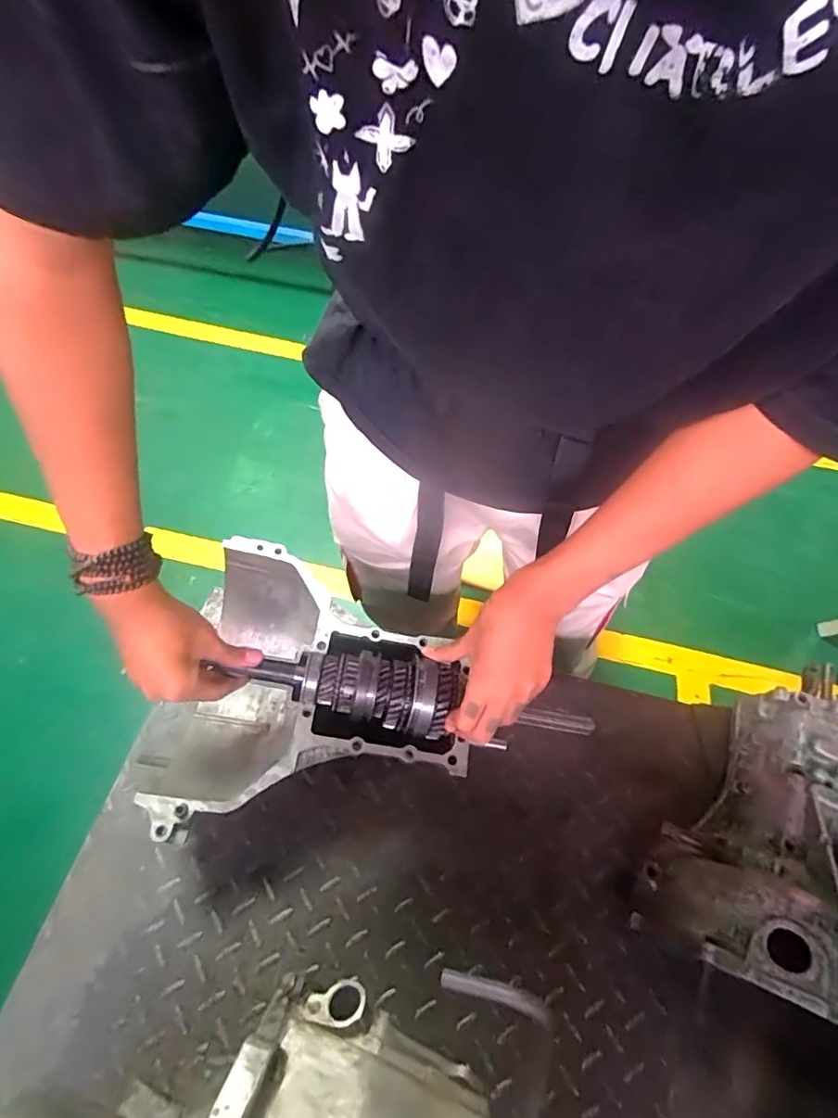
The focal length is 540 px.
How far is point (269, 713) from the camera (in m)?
0.512
